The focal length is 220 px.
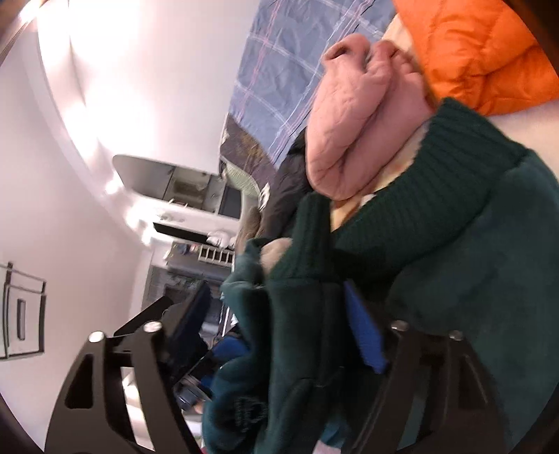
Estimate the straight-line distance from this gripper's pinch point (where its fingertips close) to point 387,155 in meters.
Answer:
0.232

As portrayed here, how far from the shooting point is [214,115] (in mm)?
1329

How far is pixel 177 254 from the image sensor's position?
411.5 cm

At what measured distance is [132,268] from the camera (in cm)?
371.6

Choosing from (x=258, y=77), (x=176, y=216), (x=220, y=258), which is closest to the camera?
(x=258, y=77)

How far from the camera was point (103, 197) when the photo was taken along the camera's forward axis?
7.486 feet

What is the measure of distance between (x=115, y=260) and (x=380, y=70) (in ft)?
14.131

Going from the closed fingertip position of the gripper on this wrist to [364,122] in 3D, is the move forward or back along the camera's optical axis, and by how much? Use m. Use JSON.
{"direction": "forward", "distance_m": 0.111}

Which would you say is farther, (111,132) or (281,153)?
(111,132)

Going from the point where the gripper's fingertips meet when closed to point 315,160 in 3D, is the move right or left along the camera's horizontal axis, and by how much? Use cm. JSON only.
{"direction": "right", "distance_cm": 5.6}

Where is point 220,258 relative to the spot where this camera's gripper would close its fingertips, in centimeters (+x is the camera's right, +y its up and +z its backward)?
(-117.1, -61.0, -421.5)

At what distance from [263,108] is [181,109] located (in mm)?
735

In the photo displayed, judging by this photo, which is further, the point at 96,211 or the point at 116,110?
the point at 96,211

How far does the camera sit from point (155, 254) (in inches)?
163.02

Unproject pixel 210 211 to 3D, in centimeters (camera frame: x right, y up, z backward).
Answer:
(-113.8, 27.6, -358.9)

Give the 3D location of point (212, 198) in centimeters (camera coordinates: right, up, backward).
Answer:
(-118.0, 54.7, -383.2)

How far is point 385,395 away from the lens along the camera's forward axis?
1.66 inches

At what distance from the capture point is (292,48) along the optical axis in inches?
26.23

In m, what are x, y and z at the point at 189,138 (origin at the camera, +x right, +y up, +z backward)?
(-0.723, 0.742, -1.569)

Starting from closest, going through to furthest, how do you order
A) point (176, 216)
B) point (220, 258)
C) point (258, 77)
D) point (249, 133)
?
point (258, 77) < point (249, 133) < point (176, 216) < point (220, 258)

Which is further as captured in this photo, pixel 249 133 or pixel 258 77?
pixel 249 133

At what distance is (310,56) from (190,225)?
131.15 inches

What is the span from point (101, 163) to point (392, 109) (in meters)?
2.855

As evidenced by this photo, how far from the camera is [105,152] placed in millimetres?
1756

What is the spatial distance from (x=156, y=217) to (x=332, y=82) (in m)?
3.821

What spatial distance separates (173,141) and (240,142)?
0.766 m

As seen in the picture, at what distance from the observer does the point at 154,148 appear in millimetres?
1727
